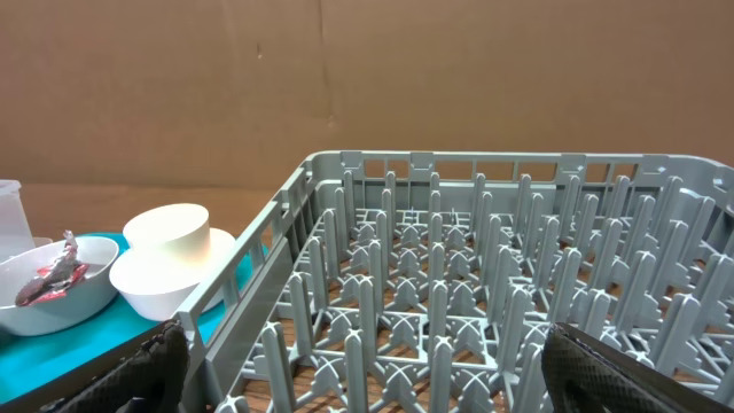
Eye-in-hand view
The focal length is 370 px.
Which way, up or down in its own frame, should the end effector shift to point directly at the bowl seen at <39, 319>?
down

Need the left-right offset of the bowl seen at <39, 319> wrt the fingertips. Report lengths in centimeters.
left by 28.7 centimeters

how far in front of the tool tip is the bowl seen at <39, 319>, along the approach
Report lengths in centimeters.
~18.0 centimeters

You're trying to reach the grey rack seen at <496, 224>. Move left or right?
right

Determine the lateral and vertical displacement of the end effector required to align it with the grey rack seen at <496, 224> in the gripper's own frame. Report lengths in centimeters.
right by 12.5 centimeters, down by 9.3 centimeters

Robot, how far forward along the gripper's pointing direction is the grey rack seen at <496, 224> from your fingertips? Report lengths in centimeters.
~24.4 centimeters

